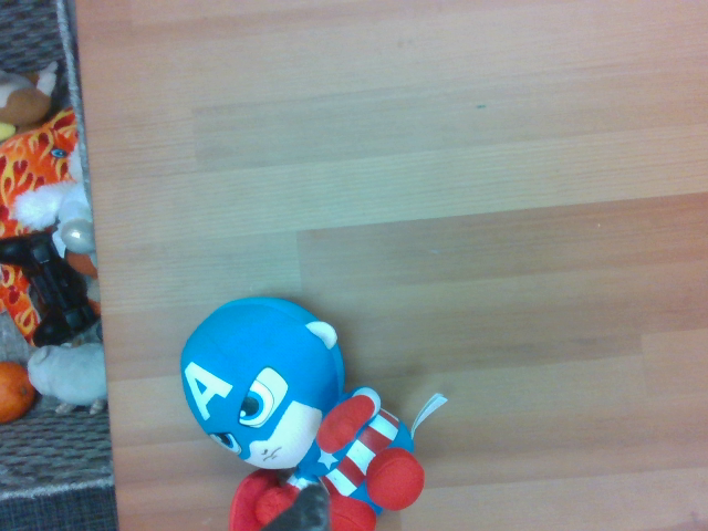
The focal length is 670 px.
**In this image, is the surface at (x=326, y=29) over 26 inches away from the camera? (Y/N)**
N

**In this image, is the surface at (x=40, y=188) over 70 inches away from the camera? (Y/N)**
N

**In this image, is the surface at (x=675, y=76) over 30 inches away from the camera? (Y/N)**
N

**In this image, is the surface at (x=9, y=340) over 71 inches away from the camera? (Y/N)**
N

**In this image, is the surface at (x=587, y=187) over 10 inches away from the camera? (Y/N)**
Y

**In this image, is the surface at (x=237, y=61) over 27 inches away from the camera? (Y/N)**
N

